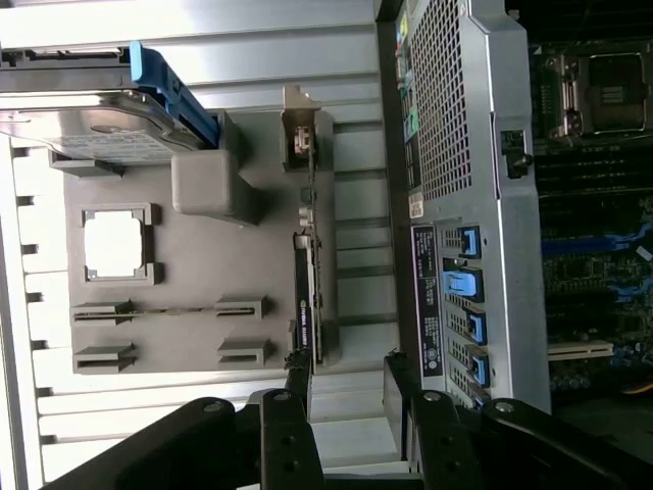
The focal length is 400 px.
Can you tell me which is farther away, the case @ <449, 154> or the card @ <311, 277>?
A: the card B: the case

A

How much is the distance from the card @ <311, 277> to point <257, 39>?
A: 30.5 cm B: 21.0 cm

B

Check whether the distance from the camera to point <52, 70> exceeds 30 cm.
A: Yes B: No

B

